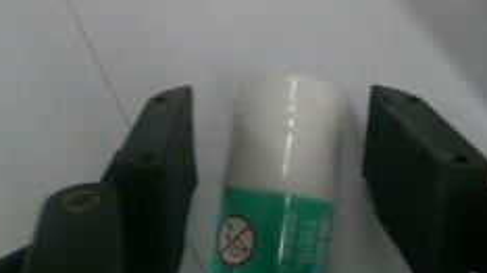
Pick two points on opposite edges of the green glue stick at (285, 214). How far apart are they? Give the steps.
Physical span ≈ 2.3 cm
Edge pixels: (221, 208), (331, 219)
Apparent span = √((331 − 221)² + (219 − 208)²) = 111 px
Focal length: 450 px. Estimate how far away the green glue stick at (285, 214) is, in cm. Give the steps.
Distance from the camera = focal length × physical span / apparent span = 450 × 2.3 / 111 = 9.3 cm
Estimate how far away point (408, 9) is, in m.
0.124
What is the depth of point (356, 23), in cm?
12.5
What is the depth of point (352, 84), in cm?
12.0
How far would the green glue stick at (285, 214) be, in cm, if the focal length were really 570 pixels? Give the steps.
Distance from the camera = focal length × physical span / apparent span = 570 × 2.3 / 111 = 11.8 cm
